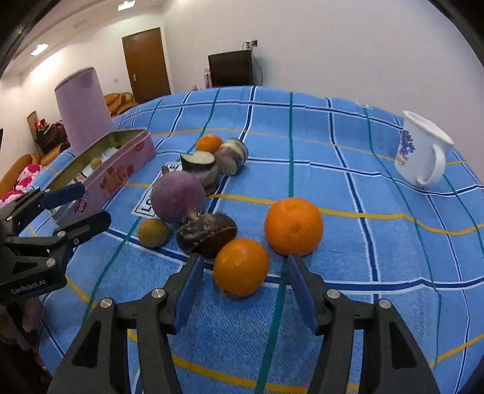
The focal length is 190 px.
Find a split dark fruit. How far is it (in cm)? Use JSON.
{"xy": [207, 232], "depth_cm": 12.1}
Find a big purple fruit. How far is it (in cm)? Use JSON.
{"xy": [178, 197], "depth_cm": 14.3}
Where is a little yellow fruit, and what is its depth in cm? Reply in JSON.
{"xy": [153, 232], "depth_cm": 14.7}
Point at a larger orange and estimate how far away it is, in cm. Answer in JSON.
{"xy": [293, 226], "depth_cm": 12.6}
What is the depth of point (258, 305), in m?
0.117
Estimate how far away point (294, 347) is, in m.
0.093
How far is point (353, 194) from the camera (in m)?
0.184
